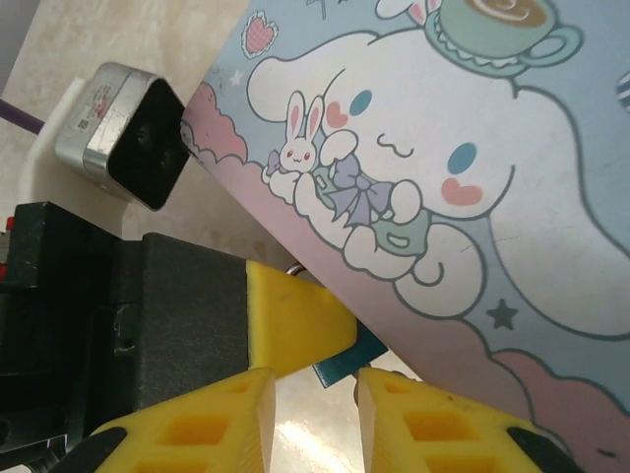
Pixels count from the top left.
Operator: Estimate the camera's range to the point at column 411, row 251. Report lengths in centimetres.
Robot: 9.1 cm
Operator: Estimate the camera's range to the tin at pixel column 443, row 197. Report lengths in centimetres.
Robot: 8.8 cm
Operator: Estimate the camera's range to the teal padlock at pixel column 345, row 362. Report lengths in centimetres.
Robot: 12.4 cm
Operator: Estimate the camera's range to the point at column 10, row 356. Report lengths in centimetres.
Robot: 8.9 cm
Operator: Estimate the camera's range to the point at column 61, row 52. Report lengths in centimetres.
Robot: 42.0 cm
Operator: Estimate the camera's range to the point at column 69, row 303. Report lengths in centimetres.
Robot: 10.8 cm
